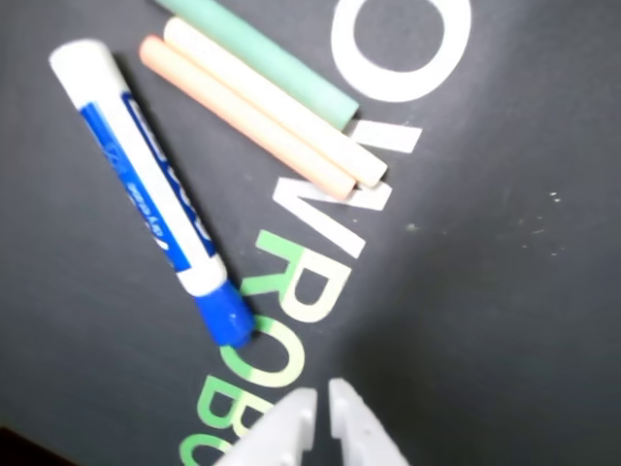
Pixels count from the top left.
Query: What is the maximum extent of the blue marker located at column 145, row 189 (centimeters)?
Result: Roughly 11.8 cm at its longest.
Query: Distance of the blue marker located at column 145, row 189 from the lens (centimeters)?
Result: Roughly 11.6 cm.
